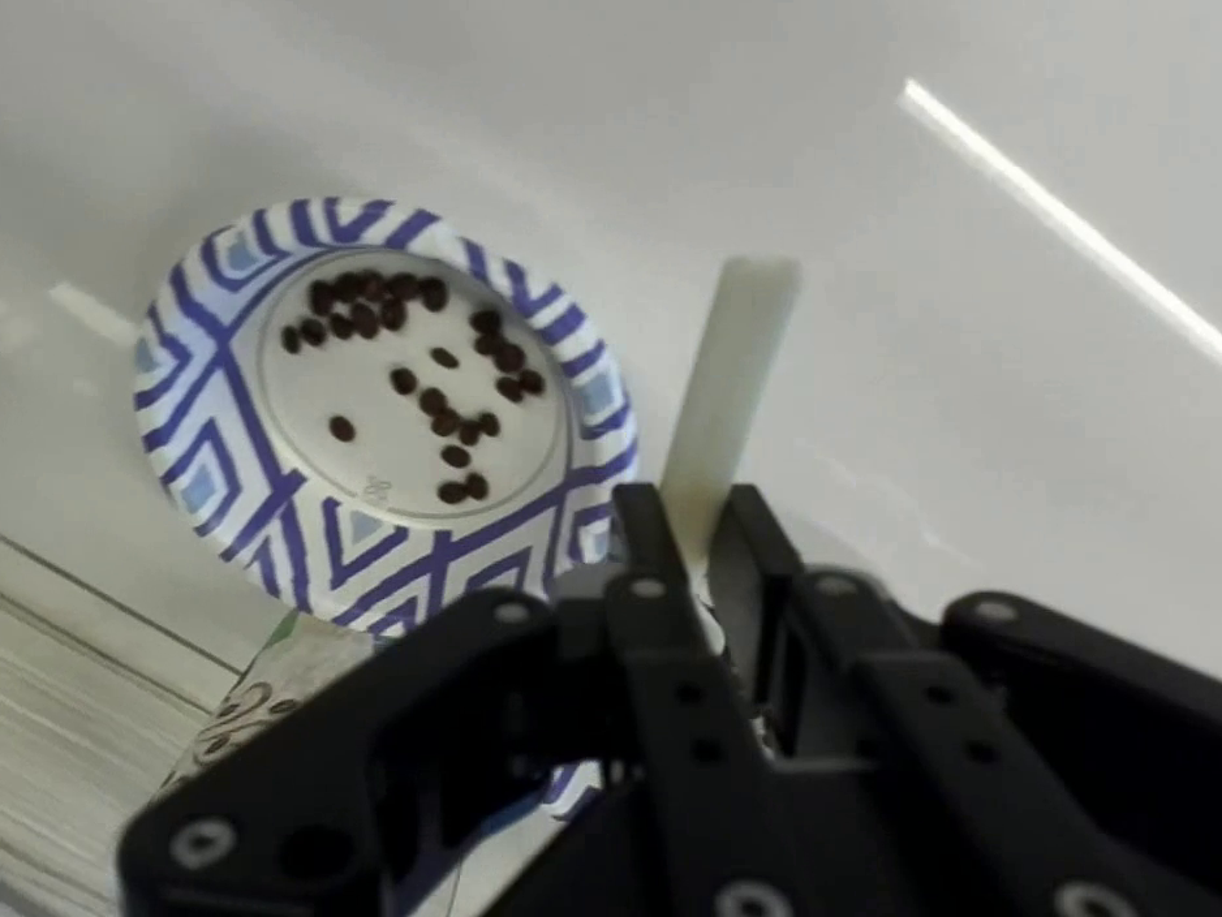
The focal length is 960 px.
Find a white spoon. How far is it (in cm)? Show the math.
Pixel: (728, 383)
Opposite edges: (682, 401), (752, 424)
Size in pixels = √((752 - 682)² + (424 - 401)²) = 74 px
Real size ≈ 1.2 cm
Depth = focal length · real size / size in pixels = 960 · 1.2 / 74 = 15.6 cm
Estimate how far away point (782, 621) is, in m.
0.132
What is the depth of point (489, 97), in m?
0.252
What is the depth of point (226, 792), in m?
0.089
